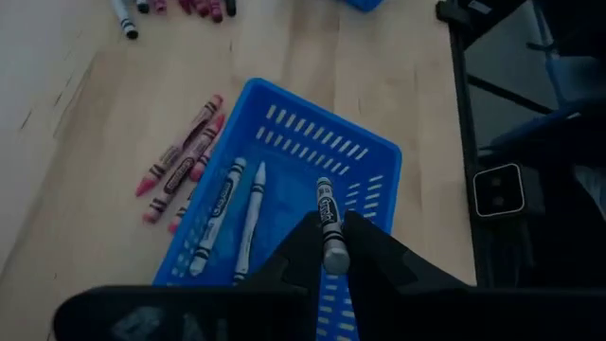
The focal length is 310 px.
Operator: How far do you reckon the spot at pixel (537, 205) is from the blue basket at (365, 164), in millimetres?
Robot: about 159mm
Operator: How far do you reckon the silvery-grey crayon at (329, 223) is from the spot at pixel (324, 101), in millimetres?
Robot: about 193mm
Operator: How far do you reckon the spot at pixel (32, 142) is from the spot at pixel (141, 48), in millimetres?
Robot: about 96mm
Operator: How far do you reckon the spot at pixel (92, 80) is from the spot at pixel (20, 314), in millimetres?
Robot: about 146mm
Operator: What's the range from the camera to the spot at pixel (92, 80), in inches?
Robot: about 8.2in
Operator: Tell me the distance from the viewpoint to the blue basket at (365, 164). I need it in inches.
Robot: about 8.9in
